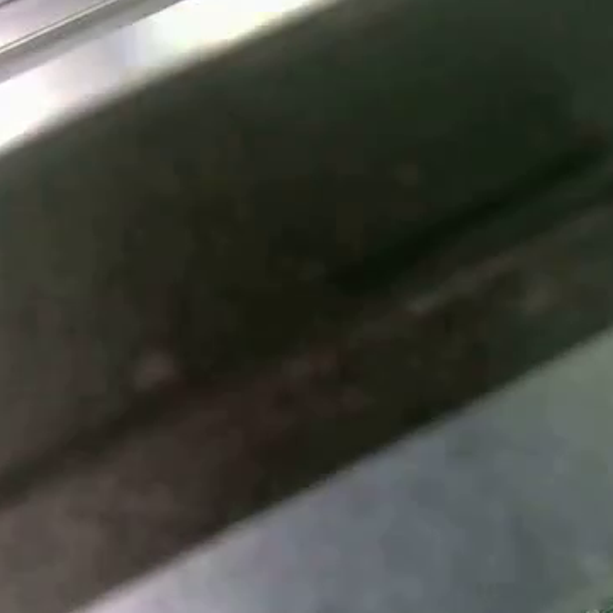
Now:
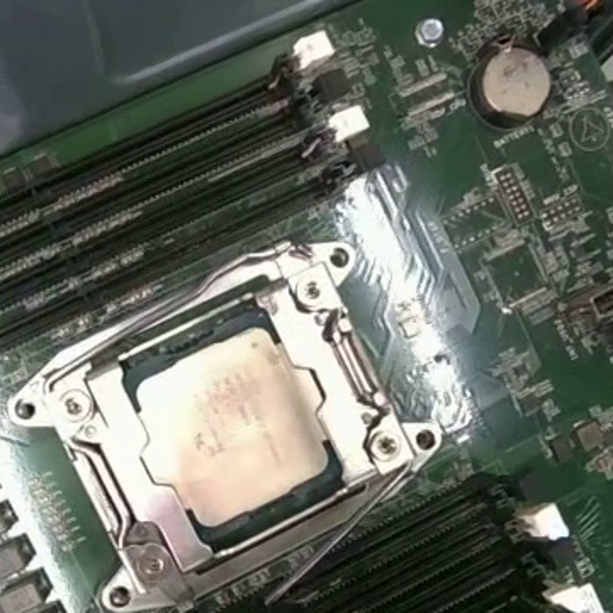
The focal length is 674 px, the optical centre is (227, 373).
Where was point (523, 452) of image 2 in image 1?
out of view
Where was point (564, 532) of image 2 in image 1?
out of view
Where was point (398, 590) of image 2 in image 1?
out of view
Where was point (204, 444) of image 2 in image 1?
out of view
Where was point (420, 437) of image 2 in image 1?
out of view
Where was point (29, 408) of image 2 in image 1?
out of view
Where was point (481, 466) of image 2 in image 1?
out of view
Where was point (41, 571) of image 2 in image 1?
out of view
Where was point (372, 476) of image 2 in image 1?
out of view
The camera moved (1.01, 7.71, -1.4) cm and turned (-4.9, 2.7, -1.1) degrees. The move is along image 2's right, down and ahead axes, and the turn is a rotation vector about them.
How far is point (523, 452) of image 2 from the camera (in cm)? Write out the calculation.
Match in image 1: out of view, so can't triangulate
Depth by eye ≈ 19.4 cm
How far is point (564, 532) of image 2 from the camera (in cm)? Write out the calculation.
Match in image 1: out of view, so can't triangulate
Depth by eye ≈ 17.4 cm
